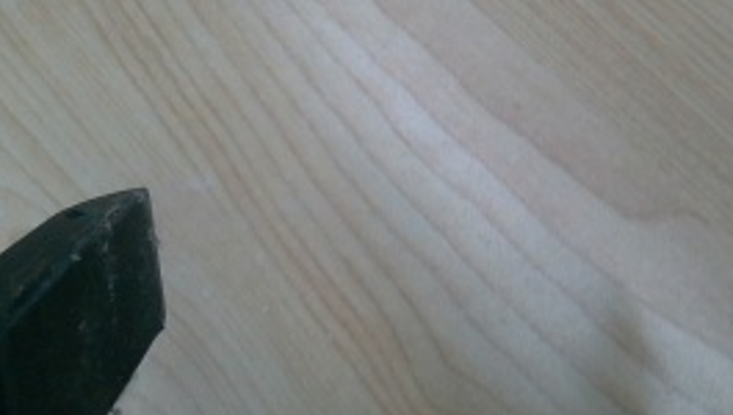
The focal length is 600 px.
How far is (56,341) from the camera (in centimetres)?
7.0

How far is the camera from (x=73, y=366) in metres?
0.07

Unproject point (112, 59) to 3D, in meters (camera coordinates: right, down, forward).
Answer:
(-0.071, -0.042, 0.172)

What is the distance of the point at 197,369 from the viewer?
14.3 cm

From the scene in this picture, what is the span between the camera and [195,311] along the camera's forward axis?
0.15 metres

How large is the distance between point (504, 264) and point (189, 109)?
9.2 centimetres

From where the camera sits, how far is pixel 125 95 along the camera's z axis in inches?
6.59

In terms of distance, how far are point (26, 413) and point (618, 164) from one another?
0.13 metres

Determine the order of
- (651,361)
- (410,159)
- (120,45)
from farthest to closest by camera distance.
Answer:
1. (120,45)
2. (410,159)
3. (651,361)

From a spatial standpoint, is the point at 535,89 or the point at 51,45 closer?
the point at 535,89

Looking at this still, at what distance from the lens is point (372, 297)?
142 mm

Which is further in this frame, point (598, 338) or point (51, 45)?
point (51, 45)

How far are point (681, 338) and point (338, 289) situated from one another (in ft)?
0.25

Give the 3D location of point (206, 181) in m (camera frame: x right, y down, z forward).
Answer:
(-0.041, -0.007, 0.156)

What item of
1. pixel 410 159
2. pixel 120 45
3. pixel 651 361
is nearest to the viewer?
pixel 651 361

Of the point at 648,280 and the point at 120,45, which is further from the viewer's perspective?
the point at 120,45

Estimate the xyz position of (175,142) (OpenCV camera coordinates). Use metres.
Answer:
(-0.050, -0.017, 0.161)

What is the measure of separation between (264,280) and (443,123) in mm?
59

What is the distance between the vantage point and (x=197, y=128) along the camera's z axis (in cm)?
16.1

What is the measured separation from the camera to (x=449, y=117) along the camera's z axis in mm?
152

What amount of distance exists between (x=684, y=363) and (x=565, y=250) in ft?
0.11

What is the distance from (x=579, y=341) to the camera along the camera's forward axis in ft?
0.43

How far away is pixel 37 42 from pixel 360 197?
0.11 m
